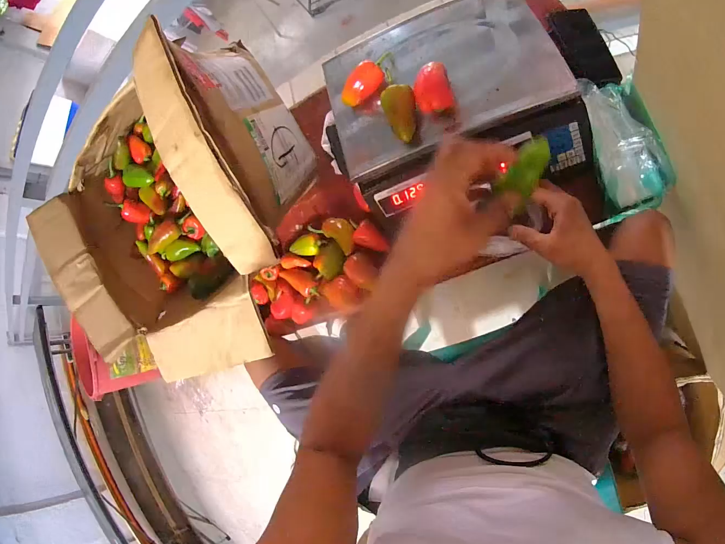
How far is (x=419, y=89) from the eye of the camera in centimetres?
37.3

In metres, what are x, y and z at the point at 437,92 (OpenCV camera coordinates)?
(0.089, -0.224, 0.369)

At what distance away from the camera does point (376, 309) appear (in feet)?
0.988

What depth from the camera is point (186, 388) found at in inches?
64.00

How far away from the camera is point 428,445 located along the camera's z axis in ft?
1.315

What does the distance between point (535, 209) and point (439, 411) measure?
0.293 m

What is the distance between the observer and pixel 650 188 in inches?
13.55

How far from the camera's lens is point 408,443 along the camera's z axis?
0.422m

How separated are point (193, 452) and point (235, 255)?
2004 millimetres

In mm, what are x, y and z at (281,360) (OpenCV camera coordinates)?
(-145, 155, 569)

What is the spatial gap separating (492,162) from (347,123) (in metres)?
0.269

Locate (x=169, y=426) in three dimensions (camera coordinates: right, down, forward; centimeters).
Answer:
(-133.1, 104.7, 182.1)

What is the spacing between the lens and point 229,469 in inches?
58.90

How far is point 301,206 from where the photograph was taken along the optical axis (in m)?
0.646

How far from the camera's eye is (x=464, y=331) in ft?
3.083
